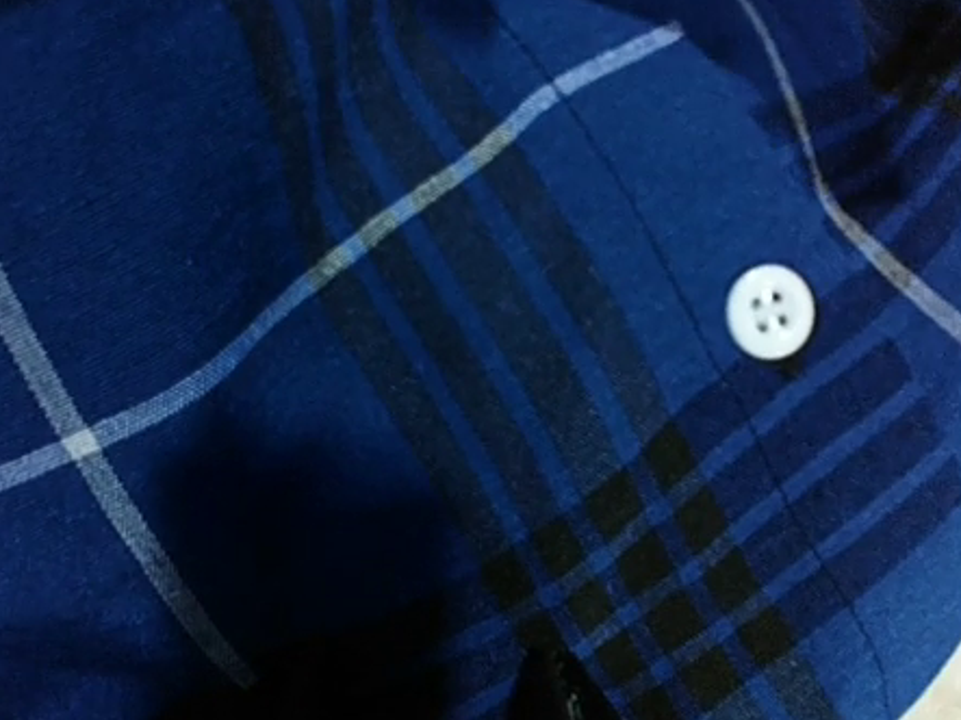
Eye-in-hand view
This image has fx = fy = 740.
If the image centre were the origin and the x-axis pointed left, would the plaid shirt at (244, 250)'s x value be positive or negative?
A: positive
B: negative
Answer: A
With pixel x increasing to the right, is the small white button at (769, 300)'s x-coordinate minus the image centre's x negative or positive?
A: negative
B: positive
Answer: B
